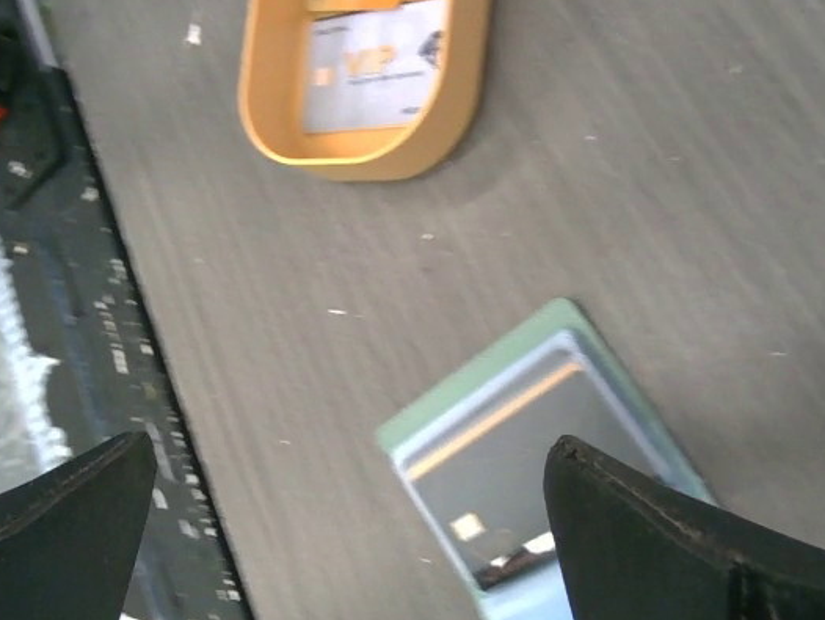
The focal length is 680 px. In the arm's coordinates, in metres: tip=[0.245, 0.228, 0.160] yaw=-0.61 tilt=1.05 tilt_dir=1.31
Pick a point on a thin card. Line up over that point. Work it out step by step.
Thin card: at (372, 69)
Going straight down, the gripper lands at: (523, 436)
Offset right in the picture ~ -0.067 m
Offset up in the picture ~ 0.166 m
Picture right, in the arm's axes = (cos(yaw), sin(yaw)) = (cos(-0.61), sin(-0.61)) = (0.820, -0.573)
Picture up, in the arm's axes = (-sin(yaw), cos(yaw)) = (0.573, 0.820)
Move = offset right * picture right + offset up * picture up = -0.067 * (0.820, -0.573) + 0.166 * (0.573, 0.820) = (0.040, 0.175) m
Goal = tip + move = (0.245, 0.228) + (0.040, 0.175) = (0.285, 0.403) m
Distance to move = sqrt(0.040**2 + 0.175**2) = 0.180 m
Lined up to begin with (within 0.02 m)? 0.180 >= 0.02, so no
